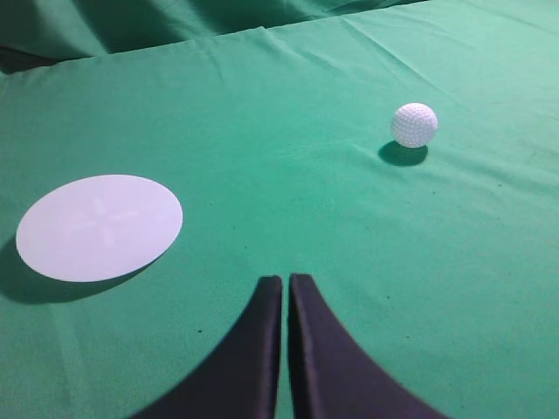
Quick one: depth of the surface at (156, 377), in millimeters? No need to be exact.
239
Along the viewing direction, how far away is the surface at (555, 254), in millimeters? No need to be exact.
289
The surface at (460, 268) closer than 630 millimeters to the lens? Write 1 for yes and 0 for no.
1
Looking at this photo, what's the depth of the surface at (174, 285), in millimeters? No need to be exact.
290
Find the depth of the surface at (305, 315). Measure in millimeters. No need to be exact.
93
